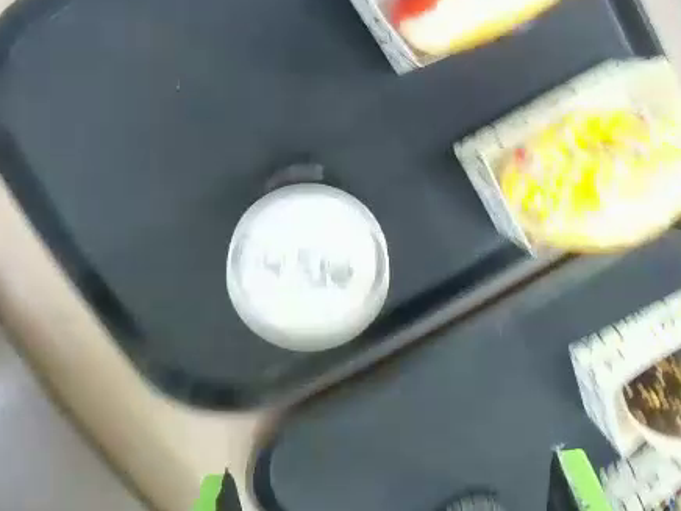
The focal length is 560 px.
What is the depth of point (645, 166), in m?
0.192
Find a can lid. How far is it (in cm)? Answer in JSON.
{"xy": [310, 266], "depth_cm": 17.1}
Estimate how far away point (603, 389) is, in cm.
29.0
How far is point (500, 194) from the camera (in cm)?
23.3
